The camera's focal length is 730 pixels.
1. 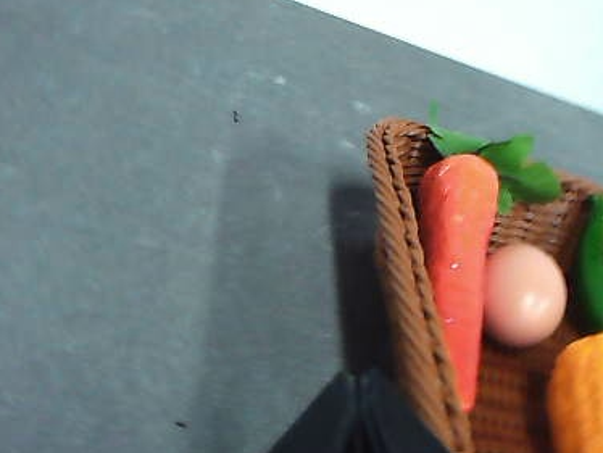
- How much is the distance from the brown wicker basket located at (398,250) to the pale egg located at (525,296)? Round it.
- Around 8 centimetres
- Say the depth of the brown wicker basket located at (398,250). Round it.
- Around 29 centimetres
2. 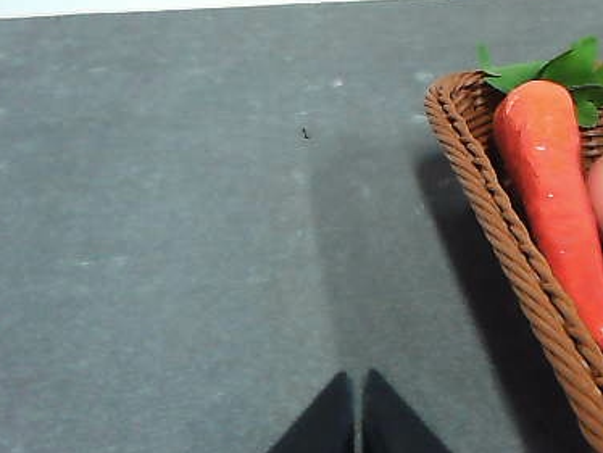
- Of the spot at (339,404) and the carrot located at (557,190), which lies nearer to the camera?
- The spot at (339,404)
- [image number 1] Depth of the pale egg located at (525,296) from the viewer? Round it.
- Around 33 centimetres
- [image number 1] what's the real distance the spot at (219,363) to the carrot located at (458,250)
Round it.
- Around 12 centimetres
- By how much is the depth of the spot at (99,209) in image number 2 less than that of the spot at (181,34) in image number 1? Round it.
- 14 centimetres
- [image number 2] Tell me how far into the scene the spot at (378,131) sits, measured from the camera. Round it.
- Around 48 centimetres
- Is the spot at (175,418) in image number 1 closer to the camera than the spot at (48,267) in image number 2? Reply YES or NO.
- YES
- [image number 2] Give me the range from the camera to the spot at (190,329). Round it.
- Around 33 centimetres
